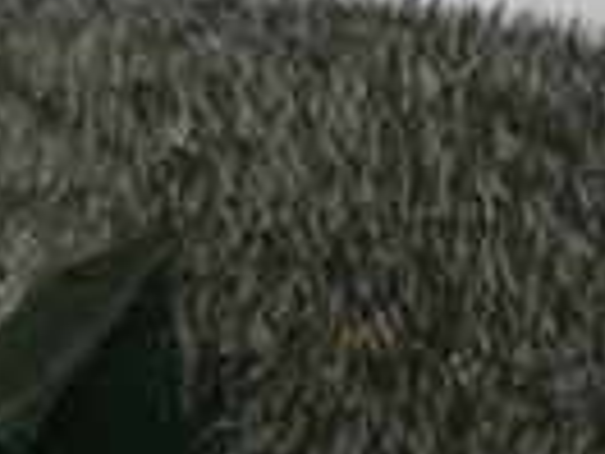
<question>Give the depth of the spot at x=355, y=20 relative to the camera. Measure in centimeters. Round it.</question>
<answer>Close to 10cm.</answer>
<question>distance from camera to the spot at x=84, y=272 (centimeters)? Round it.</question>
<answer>9cm from the camera.</answer>
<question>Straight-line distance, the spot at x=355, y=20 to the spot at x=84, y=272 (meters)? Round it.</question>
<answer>About 0.04m.</answer>
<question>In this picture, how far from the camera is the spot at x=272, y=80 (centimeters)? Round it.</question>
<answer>It's 10cm away.</answer>
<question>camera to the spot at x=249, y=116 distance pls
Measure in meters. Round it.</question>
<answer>Its depth is about 0.10m.</answer>
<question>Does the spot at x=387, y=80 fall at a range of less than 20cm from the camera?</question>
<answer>Yes</answer>
